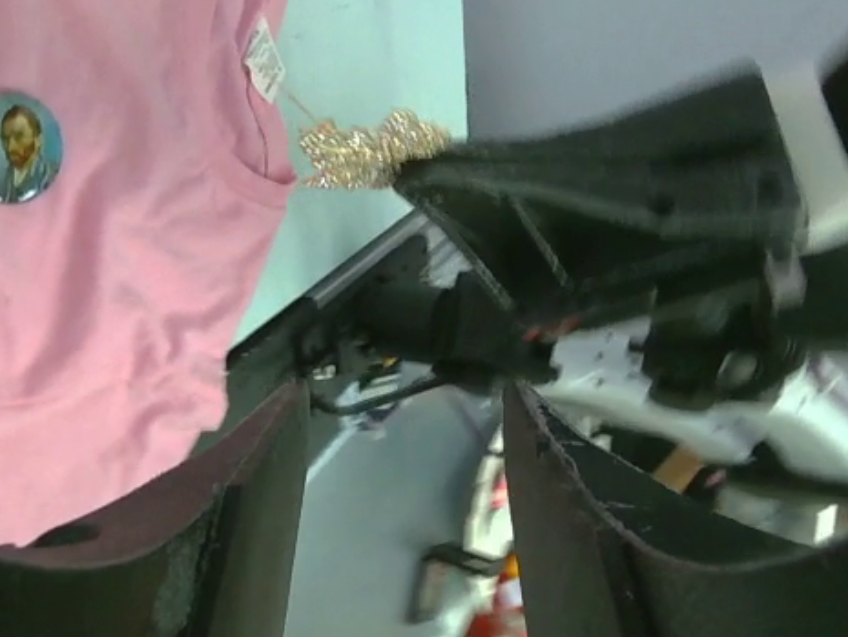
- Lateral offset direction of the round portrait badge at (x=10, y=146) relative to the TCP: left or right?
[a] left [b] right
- a
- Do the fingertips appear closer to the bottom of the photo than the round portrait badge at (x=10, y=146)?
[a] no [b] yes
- b
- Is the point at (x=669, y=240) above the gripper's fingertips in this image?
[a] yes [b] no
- a
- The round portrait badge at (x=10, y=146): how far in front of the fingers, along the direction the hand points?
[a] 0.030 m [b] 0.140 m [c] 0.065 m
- b
